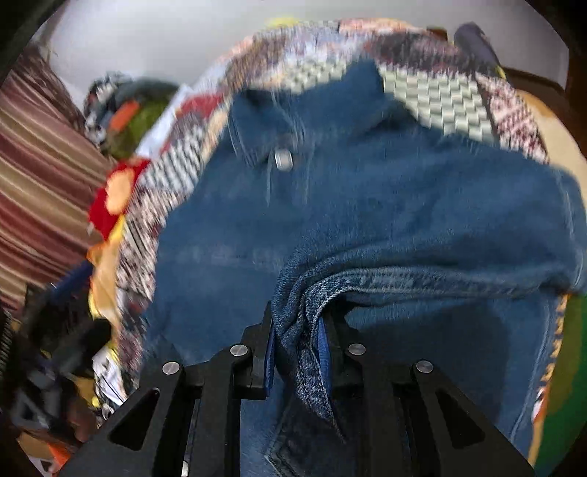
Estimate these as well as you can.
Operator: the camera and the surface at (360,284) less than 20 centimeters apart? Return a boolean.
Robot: true
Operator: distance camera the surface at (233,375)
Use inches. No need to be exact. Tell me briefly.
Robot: The camera sees the surface at (233,375) at a depth of 3 inches.
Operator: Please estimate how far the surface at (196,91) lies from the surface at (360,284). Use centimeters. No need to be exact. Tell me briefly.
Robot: Going straight from the surface at (196,91) to the surface at (360,284) covers 66 centimeters.
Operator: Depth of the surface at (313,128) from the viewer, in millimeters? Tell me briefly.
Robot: The depth of the surface at (313,128) is 205 millimeters.
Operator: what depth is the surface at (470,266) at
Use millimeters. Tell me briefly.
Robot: In camera coordinates, the surface at (470,266) has a depth of 117 millimeters.
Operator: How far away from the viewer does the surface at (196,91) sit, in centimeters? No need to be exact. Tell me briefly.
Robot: The camera sees the surface at (196,91) at a depth of 48 centimeters.
